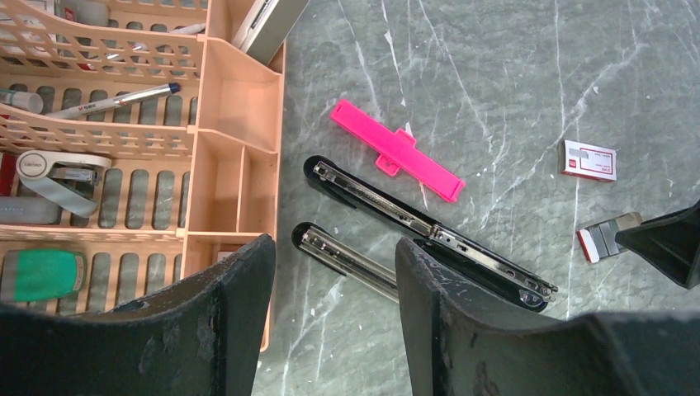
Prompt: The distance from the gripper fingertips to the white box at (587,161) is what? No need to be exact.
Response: Around 39 cm to the white box at (587,161).

